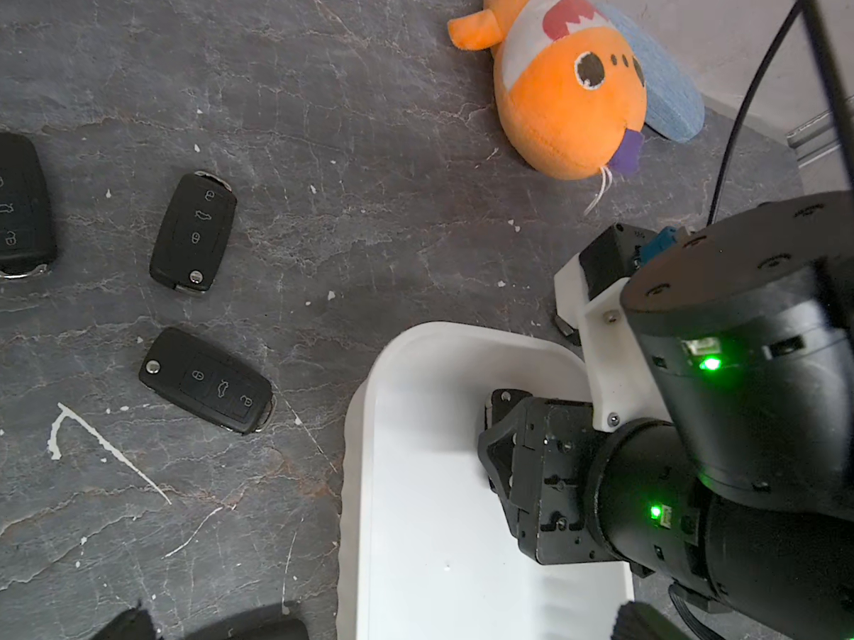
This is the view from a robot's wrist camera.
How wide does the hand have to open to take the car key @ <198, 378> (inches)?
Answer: Close to 1.3 inches.
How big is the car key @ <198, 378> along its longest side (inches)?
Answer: 2.7 inches end to end.
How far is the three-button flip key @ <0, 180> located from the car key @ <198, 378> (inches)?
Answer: The distance is about 5.0 inches.
